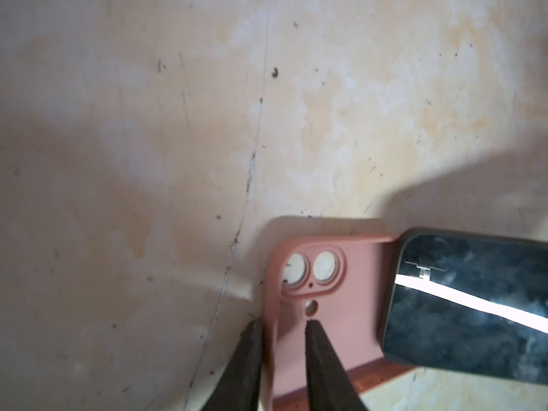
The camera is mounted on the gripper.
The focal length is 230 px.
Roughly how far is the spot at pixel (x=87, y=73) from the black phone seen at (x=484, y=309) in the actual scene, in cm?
18.5 cm
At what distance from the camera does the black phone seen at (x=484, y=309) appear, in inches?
4.3 in
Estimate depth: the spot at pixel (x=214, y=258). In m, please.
0.091 m
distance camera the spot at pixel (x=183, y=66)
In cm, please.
8.1 cm
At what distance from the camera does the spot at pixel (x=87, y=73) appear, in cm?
7.1 cm
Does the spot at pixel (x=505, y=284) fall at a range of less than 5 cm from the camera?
no
